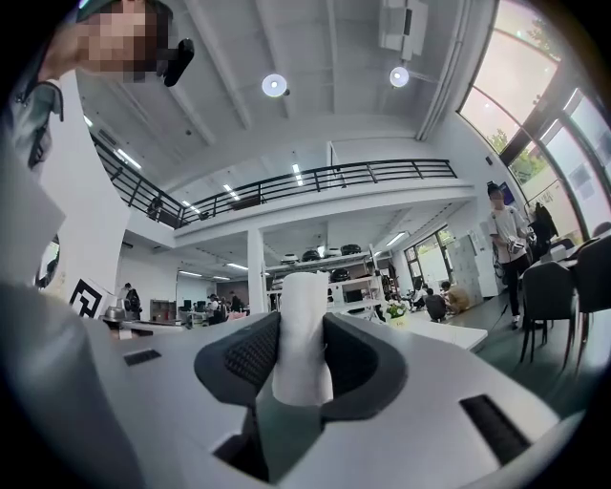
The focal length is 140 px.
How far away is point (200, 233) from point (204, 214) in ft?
2.422

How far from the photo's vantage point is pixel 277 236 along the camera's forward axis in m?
3.809

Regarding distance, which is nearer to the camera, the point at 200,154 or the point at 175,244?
the point at 175,244

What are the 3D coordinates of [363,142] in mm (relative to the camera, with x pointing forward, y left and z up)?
(3454, -1693, 2844)

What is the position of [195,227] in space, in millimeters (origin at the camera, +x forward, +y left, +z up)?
(2943, 2548, 362)

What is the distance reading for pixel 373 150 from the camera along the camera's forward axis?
3319 millimetres

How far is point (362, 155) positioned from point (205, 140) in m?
5.059

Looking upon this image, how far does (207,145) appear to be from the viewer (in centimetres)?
397.5

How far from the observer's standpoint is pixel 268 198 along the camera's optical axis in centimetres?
310.8

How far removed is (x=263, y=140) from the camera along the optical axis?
3.772m

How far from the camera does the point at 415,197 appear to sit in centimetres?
239.0

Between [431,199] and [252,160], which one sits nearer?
[431,199]

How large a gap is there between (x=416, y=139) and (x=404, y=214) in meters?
2.721

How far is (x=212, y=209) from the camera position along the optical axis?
3.411 metres

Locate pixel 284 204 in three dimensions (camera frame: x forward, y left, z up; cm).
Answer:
(267.9, 36.9, 72.5)

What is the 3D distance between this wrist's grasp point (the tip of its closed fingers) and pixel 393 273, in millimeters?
2730

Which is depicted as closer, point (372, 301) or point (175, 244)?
point (372, 301)

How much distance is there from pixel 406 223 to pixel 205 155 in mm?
6955

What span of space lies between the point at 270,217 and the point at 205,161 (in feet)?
11.914

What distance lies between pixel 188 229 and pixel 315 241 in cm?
346.7

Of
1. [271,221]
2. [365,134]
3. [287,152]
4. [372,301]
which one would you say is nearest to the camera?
[372,301]

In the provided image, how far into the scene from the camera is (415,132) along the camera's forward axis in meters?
3.144

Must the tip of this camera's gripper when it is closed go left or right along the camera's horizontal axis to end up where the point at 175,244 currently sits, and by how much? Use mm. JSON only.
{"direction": "left", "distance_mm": 3351}

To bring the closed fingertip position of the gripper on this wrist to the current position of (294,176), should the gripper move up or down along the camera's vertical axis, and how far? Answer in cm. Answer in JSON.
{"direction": "up", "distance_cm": 161.5}

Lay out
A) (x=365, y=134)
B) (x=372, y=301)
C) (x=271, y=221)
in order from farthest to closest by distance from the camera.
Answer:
1. (x=365, y=134)
2. (x=271, y=221)
3. (x=372, y=301)

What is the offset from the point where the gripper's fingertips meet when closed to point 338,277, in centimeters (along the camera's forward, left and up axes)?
(224.2, -59.1, -52.1)

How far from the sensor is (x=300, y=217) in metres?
2.639
